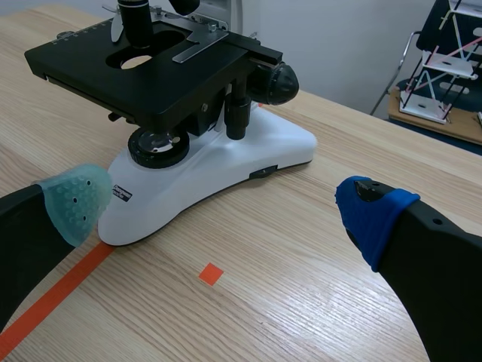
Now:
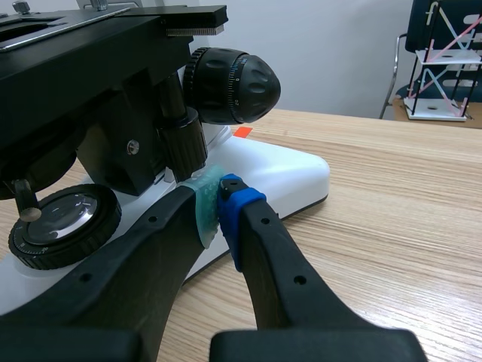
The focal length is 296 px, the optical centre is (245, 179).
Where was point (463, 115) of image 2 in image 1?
[444, 118]
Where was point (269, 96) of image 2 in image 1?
[291, 93]
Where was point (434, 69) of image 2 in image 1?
[431, 72]
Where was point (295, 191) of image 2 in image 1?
[291, 153]
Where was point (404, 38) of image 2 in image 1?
[418, 35]
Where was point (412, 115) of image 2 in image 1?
[402, 109]
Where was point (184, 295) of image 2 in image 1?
[211, 201]
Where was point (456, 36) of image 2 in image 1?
[461, 46]
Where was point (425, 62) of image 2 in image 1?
[425, 64]
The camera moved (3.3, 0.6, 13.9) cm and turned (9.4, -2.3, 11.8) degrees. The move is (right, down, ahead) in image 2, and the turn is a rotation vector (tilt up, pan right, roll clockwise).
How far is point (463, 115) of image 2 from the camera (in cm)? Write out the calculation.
Match in image 1: (444, 118)
Lens distortion: small
Without the rotation = (444, 118) rotated by (-9.4, 2.3, -11.8) degrees = (443, 126)
Disparity in x = 443 - 463 = -20 px
Pixels from centre = 443 - 245 = 198 px
Depth = (focal length · move right - pixels from centre · move ahead) / disparity = (296 · 3.3 - 198 · 13.9) / (-20) = (976.8 - 2752.2) / (-20) = -1775.4 / (-20) = 88.8 cm
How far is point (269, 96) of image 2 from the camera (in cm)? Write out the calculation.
Match in image 1: (291, 93)
Lens distortion: small
Without the rotation = (291, 93) rotated by (-9.4, 2.3, -11.8) degrees = (288, 135)
Disparity in y = 135 - 96 = 39 px
Pixels from centre = 135 - 179 = -44 px
Depth = (focal length · move down - pixels from centre · move ahead) / disparity = (296 · 0.6 - (-44) · 13.9) / 39 = (177.6 - (-611.6)) / 39 = 789.2 / 39 = 20.2 cm
